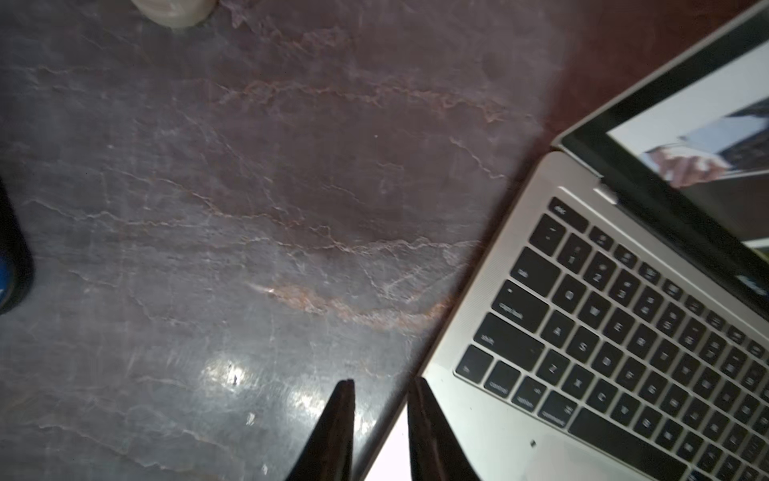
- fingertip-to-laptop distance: 14.0 cm
